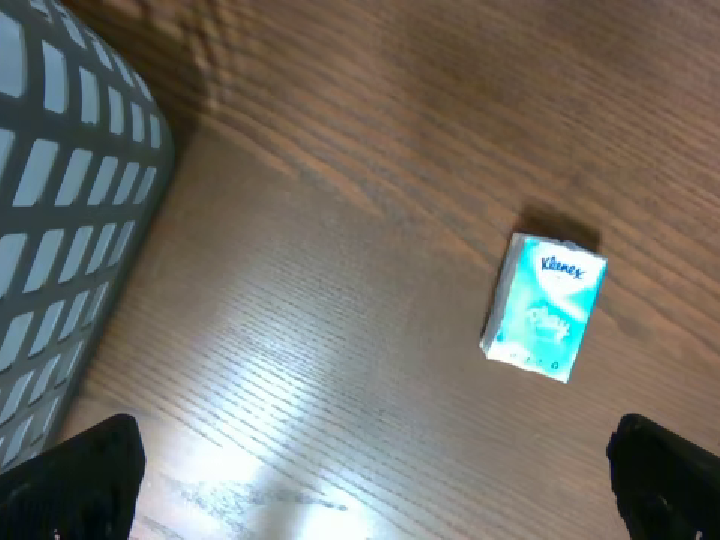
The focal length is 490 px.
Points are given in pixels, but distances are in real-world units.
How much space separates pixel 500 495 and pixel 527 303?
5.37 inches

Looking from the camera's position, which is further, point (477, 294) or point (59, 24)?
point (477, 294)

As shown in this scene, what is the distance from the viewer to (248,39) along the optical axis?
0.973 ft

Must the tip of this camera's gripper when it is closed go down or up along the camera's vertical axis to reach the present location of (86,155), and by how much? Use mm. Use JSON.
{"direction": "up", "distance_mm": 78}

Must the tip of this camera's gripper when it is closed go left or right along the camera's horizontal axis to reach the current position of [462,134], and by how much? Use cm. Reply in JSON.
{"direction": "right", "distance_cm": 6.1}

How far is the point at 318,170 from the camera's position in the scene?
302 mm

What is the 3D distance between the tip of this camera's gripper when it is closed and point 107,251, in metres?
0.203

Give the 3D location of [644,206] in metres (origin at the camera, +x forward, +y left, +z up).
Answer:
(0.291, -0.174, 0.039)

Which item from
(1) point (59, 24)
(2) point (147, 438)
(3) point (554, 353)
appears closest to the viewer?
(1) point (59, 24)

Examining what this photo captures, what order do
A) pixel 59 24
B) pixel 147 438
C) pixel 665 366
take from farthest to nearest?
pixel 147 438
pixel 665 366
pixel 59 24

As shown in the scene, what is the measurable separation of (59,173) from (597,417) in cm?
31.8

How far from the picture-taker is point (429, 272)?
0.304 meters

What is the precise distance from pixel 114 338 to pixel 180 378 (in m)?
0.050

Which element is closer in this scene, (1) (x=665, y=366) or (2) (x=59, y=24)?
(2) (x=59, y=24)

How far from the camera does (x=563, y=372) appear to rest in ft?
0.899

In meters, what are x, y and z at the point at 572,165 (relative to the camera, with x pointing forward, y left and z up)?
(0.292, -0.129, 0.063)

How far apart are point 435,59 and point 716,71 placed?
167 mm

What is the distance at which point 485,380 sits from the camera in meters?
0.308

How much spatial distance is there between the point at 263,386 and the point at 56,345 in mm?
122

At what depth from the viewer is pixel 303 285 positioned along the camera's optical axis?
30.9cm

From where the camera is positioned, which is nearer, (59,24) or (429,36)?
(59,24)

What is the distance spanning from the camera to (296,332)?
31.3cm

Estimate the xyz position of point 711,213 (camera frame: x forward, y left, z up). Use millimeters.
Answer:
(289, -215, 34)

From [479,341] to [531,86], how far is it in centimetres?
15.9

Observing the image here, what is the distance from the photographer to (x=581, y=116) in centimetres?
28.9

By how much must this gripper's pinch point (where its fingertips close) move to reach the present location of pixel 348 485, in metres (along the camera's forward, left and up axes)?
(0.225, 0.009, -0.108)

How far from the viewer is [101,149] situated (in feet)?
0.643
